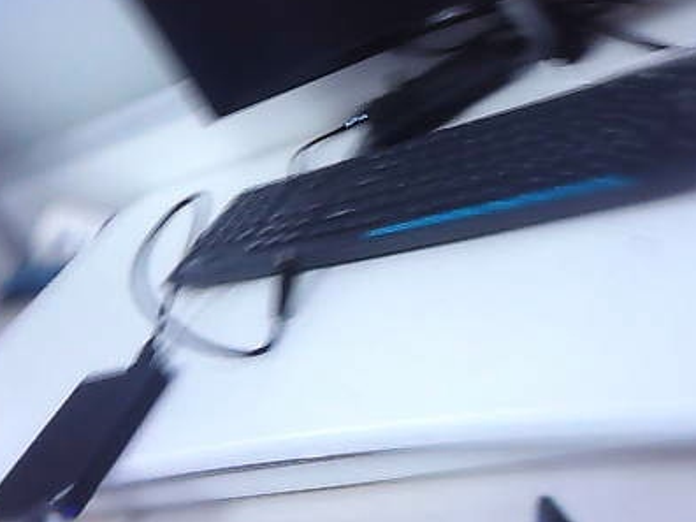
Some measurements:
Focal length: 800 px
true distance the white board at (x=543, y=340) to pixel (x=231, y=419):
19.2 centimetres
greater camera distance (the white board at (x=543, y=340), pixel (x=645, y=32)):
Pixel (x=645, y=32)
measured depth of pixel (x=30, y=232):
107.5 centimetres
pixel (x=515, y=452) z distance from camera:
39.0 centimetres
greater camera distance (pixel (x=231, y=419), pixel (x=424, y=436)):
Pixel (x=231, y=419)
